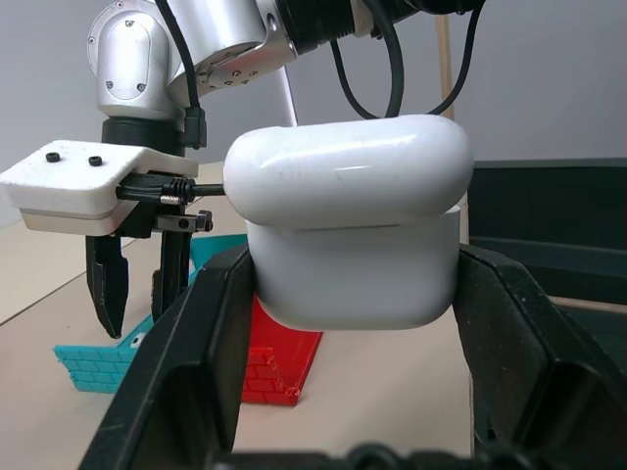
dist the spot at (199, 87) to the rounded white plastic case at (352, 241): 20 cm
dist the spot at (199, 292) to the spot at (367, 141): 4 cm
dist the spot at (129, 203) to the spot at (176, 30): 10 cm
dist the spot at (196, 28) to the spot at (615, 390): 23 cm
